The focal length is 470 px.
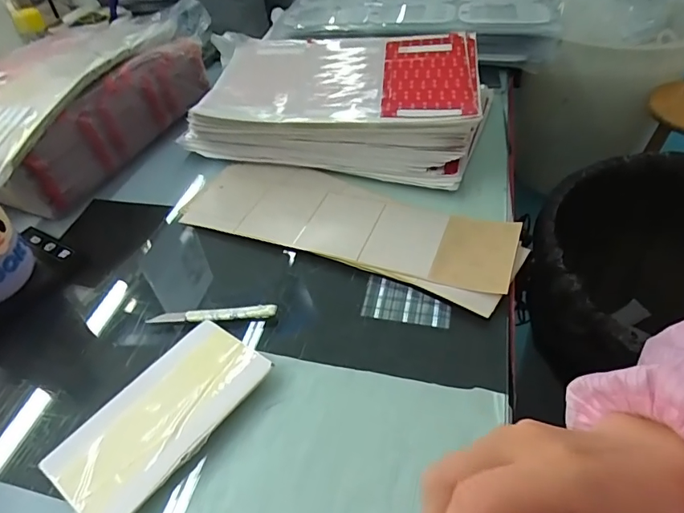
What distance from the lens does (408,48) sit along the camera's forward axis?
0.613 metres

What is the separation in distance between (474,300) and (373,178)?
192mm

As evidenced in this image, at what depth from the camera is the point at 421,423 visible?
13.12 inches

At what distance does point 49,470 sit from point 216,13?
803mm

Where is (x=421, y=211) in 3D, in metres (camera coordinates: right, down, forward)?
(0.079, -0.045, 0.469)

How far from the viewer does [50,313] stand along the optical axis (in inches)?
20.27

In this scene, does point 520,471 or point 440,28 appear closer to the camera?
point 520,471

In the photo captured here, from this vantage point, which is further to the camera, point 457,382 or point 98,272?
point 98,272

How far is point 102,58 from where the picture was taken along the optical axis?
22.04 inches

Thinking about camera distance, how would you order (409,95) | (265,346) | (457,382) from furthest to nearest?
(409,95)
(265,346)
(457,382)

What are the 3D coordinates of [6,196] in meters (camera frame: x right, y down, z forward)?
(-0.374, -0.067, 0.529)

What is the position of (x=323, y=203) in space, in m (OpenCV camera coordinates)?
(-0.019, -0.057, 0.509)

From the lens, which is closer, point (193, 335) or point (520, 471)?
point (520, 471)

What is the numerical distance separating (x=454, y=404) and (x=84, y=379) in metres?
0.430

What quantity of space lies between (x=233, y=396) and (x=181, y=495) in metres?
0.073

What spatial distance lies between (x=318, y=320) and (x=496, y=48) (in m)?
0.516

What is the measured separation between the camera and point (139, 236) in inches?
23.59

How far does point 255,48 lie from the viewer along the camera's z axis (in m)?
0.636

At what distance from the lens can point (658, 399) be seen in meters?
0.240

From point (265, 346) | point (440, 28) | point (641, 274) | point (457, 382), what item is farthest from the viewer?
point (641, 274)

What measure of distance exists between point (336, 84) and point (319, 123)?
99mm

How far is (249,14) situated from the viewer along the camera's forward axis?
2.805 feet

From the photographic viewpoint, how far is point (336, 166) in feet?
1.750
